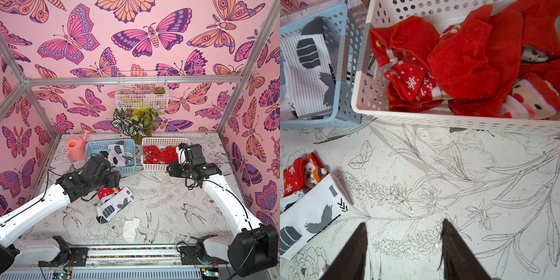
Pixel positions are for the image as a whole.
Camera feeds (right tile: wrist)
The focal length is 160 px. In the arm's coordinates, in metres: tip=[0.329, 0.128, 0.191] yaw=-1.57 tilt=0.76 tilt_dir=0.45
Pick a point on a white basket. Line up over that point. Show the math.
White basket: at (476, 121)
Spot straight below the gripper: (447, 197)
Offset right in the image: about 0.048 m
Offset up in the image: about 0.089 m
Image right, in the arm's axes = (cos(yaw), sin(yaw)) = (cos(-1.57), sin(-1.57)) = (0.001, -1.000)
Image up, in the arm's axes = (-sin(yaw), cos(yaw)) = (1.000, 0.001)
Move = offset right * image right + offset up * image up = 0.048 * (0.001, -1.000) + 0.089 * (1.000, 0.001) = (0.089, -0.048) m
New position = tip + move = (0.329, 0.128) + (0.089, -0.048) = (0.418, 0.080) m
Distance to move = sqrt(0.089^2 + (-0.048)^2) = 0.101 m
Lined up already (within 0.02 m)? 0.101 >= 0.02, so no
